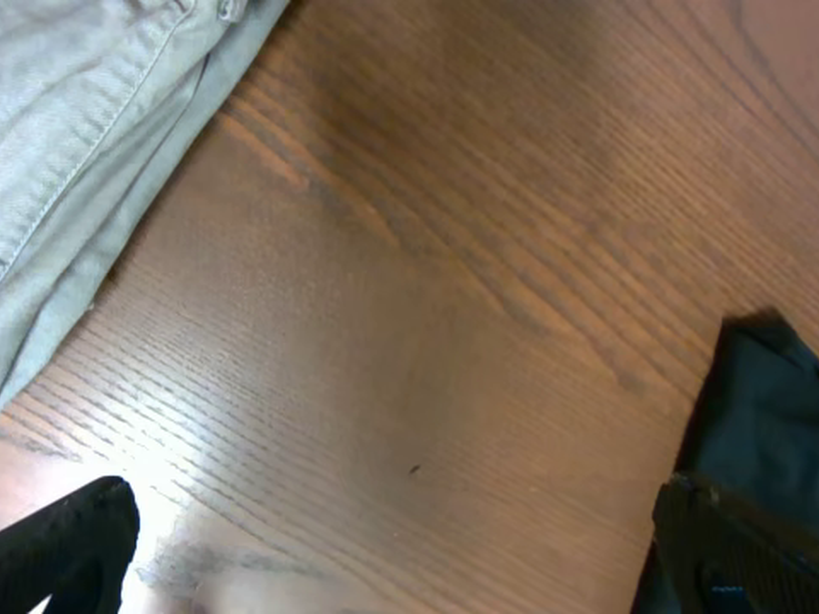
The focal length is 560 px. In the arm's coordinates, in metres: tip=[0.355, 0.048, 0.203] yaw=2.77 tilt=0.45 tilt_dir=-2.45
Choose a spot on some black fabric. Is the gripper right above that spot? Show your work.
Black fabric: pixel (787, 440)
Spot straight below the gripper: (307, 342)
Offset right in the picture ≈ 0.320 m
Offset up in the picture ≈ -0.073 m
Picture right, in the arm's axes = (cos(yaw), sin(yaw)) = (cos(2.77), sin(2.77)) = (-0.932, 0.363)
Picture up, in the arm's axes = (-sin(yaw), cos(yaw)) = (-0.363, -0.932)
Move = offset right · picture right + offset up · picture up = 0.320 · (-0.932, 0.363) + (-0.073) · (-0.363, -0.932) = (-0.272, 0.184) m
New position = tip + move = (0.355, 0.048) + (-0.272, 0.184) = (0.083, 0.232) m
Distance to move = √((-0.272)² + 0.184²) = 0.328 m
Lined up (within 0.02 m)? 0.328 ≥ 0.02, so no
